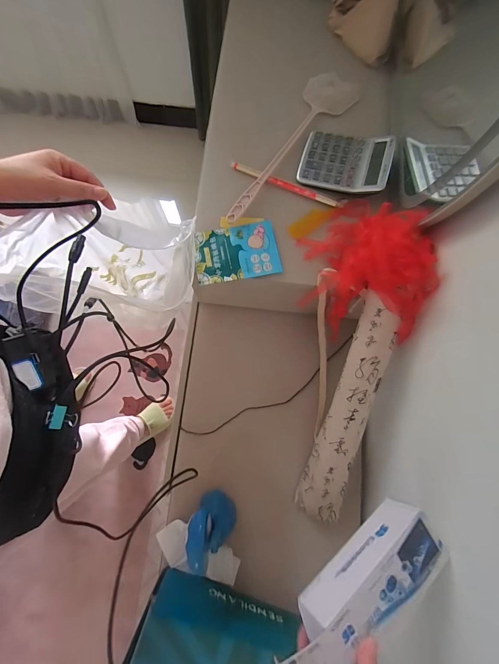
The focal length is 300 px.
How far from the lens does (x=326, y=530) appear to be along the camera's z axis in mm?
606

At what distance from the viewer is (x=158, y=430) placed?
122.6cm

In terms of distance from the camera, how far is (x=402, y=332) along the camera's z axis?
54.0cm

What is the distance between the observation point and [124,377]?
1.298 m

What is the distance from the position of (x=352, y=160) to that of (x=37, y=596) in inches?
68.02

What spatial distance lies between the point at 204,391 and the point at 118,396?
76.0 centimetres

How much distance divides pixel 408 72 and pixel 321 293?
56.6 cm

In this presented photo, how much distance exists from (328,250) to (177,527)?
639 millimetres

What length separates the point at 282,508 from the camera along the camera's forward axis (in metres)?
0.636

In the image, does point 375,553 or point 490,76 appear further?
point 490,76

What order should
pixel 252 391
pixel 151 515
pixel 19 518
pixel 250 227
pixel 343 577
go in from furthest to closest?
pixel 151 515, pixel 252 391, pixel 250 227, pixel 343 577, pixel 19 518

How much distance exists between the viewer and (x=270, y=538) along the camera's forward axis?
0.615 meters

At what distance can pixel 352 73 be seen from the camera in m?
0.694

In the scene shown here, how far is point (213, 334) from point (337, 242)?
0.344 meters

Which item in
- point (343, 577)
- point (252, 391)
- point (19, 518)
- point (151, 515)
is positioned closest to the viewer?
point (19, 518)

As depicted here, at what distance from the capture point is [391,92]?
688 mm

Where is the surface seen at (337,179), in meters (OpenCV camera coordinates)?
(0.172, -0.298, 0.591)

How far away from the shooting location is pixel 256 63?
0.837 m

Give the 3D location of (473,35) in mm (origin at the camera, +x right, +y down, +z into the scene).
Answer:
(505, -667, 681)

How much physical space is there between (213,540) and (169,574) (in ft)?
0.593

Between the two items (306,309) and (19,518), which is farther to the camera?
(306,309)

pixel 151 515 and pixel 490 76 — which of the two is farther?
pixel 151 515

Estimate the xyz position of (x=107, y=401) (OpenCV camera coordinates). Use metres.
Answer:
(-0.601, 0.293, 1.283)
